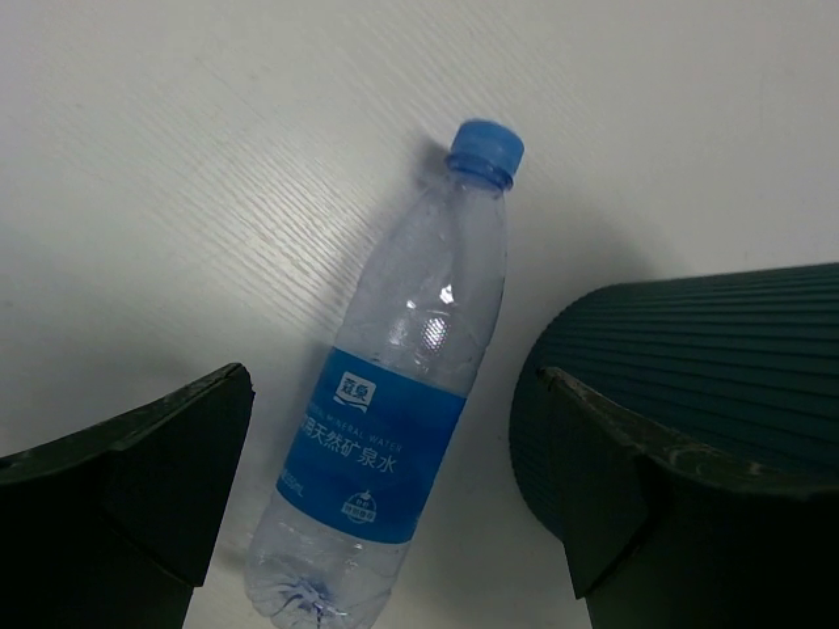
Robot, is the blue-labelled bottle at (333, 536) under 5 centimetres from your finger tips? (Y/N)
N
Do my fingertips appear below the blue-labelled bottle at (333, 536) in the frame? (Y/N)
N
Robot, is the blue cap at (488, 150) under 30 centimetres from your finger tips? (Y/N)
Y
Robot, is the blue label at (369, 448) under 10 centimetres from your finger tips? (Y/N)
Y
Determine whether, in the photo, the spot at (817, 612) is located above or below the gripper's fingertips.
below
